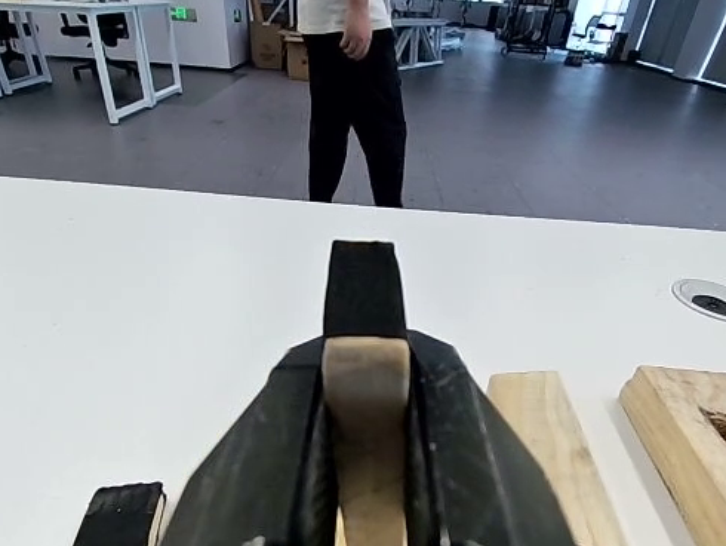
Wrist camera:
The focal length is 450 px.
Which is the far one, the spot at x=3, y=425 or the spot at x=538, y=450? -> The spot at x=3, y=425
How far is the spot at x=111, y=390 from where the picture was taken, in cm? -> Approximately 22.0 centimeters
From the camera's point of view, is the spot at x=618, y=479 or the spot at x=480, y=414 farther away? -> The spot at x=618, y=479
